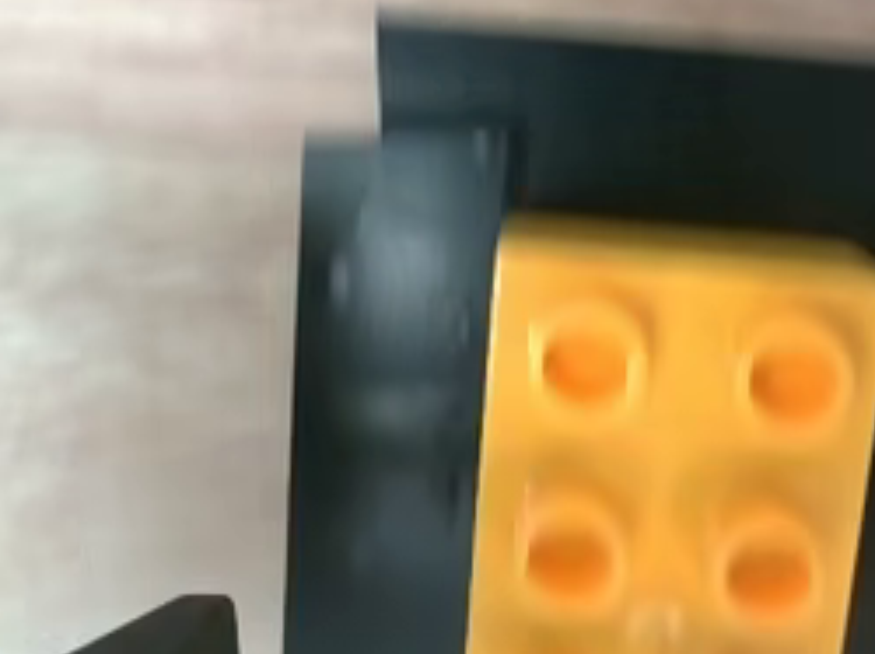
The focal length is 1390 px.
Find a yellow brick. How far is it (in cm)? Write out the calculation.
Position in the image: (680, 417)
Edge pixels: (473, 589), (843, 617)
Size in pixels = √((843 − 473)² + (617 − 589)²) = 371 px
Real size ≈ 3.2 cm
Depth = focal length × real size ÷ size in pixels = 1390 × 3.2 ÷ 371 = 12.0 cm
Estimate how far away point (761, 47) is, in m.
0.13
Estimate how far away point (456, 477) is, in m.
0.14
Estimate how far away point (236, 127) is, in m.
0.13
